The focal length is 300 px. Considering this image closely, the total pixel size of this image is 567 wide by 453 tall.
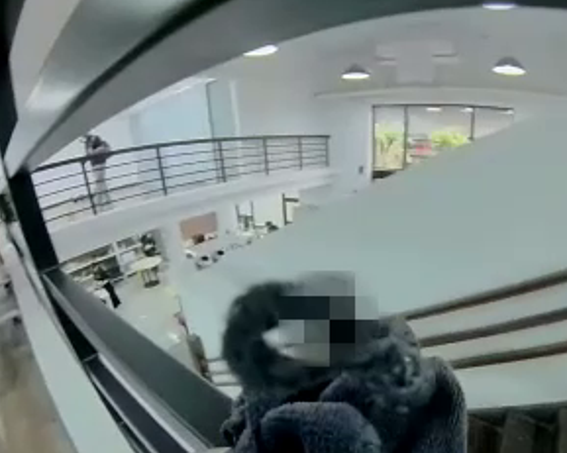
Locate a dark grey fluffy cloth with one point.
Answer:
(342, 397)

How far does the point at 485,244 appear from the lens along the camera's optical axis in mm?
1241

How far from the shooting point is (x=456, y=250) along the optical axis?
4.403 ft

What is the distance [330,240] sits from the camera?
186.5 cm

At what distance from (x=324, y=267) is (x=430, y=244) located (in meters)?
0.719

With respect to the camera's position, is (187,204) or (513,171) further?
(187,204)

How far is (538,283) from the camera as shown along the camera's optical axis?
1.061 metres

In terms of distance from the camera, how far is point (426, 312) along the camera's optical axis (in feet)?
4.777

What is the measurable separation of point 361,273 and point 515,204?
91.1 cm

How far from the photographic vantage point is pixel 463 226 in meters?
1.308

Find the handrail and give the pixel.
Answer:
(79, 32)

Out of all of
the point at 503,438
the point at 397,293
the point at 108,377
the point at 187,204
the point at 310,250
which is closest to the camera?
the point at 108,377

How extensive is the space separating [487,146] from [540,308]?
775 mm

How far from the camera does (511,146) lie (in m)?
1.123

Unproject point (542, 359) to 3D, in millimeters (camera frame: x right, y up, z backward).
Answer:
(1246, -551, -1028)

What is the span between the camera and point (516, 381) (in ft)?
3.612

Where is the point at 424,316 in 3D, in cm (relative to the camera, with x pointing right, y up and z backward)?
(77.9, -46.3, -146.7)

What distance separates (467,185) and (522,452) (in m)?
1.267

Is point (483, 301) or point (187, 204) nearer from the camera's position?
point (483, 301)
